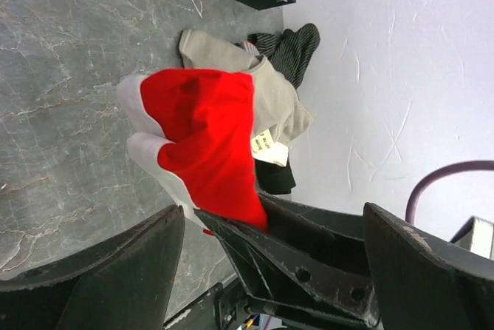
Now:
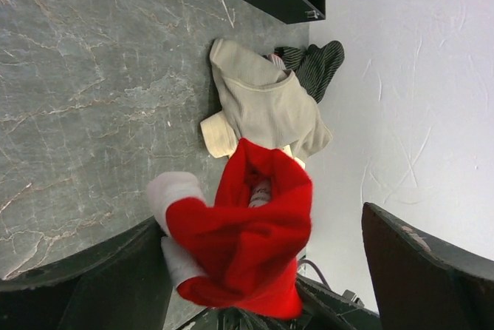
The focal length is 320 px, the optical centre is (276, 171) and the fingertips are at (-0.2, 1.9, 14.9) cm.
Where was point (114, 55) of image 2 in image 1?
[79, 52]
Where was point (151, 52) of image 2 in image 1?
[117, 47]
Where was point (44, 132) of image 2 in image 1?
[14, 133]
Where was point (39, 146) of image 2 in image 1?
[10, 147]
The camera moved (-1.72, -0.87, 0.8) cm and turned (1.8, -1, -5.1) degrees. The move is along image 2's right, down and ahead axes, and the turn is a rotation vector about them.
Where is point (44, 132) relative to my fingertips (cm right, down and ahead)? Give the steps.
Same point in image 1: (14, 133)
Lens distortion: small
Without the rotation = (14, 133) rotated by (-1.8, 1, 5.1) degrees = (28, 121)
Parallax in x = 28 - 44 = -16 px
Pixels from centre = 28 - 276 = -248 px
Depth = (focal length × move right - pixels from centre × move ahead) / parallax = (320 × (-1.72) - (-248) × 0.8) / (-16) = (-550.4 - (-198.4)) / (-16) = -352 / (-16) = 22.0 cm
Right of the camera ≈ -16.1 cm
Down from the camera ≈ -2.8 cm
Offset = (right, down, depth) - fingertips = (-16.1, -2.8, 22.0) - (-0.2, 1.9, 14.9) = (-15.9, -4.7, 7.1) cm
Between the fingers? no
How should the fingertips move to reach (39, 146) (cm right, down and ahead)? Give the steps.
Same point in image 1: (10, 147)
Lens distortion: small
Without the rotation = (10, 147) rotated by (-1.8, 1, 5.1) degrees = (23, 134)
Parallax in x = 23 - 39 = -16 px
Pixels from centre = 23 - 276 = -253 px
Depth = (focal length × move right - pixels from centre × move ahead) / parallax = (320 × (-1.72) - (-253) × 0.8) / (-16) = (-550.4 - (-202.4)) / (-16) = -348 / (-16) = 21.8 cm
Right of the camera ≈ -16.3 cm
Down from the camera ≈ -1.8 cm
Offset = (right, down, depth) - fingertips = (-16.3, -1.8, 21.8) - (-0.2, 1.9, 14.9) = (-16.1, -3.7, 6.9) cm
Between the fingers? no
